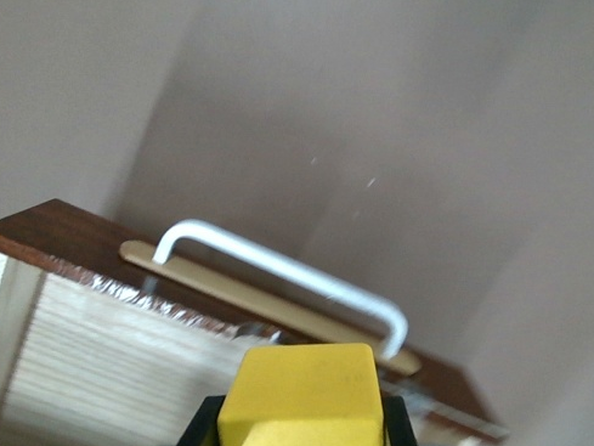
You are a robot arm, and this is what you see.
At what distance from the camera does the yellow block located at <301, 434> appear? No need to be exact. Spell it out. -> Thirteen centimetres
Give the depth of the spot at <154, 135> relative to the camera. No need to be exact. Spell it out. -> Forty-two centimetres
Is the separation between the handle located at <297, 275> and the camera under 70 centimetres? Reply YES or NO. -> YES
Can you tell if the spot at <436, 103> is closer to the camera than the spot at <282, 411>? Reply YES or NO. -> NO
